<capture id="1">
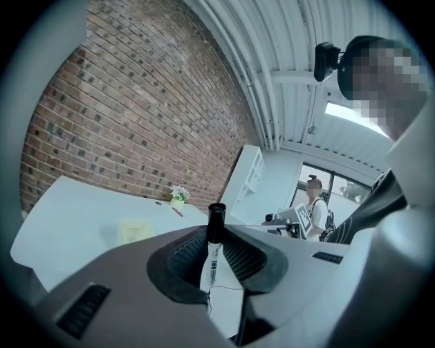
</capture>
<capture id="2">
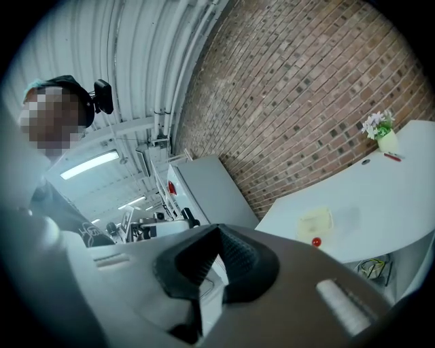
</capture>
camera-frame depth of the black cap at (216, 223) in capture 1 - 0.1 meters
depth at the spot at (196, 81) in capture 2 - 1.0 meters
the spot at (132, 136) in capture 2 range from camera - 1.7 meters
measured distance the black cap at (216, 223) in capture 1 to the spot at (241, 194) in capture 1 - 1.5 meters
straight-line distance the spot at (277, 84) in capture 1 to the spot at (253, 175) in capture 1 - 1.6 meters
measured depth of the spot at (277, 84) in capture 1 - 1.3 meters
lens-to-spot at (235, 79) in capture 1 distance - 1.1 meters
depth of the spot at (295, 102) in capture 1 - 1.4 meters
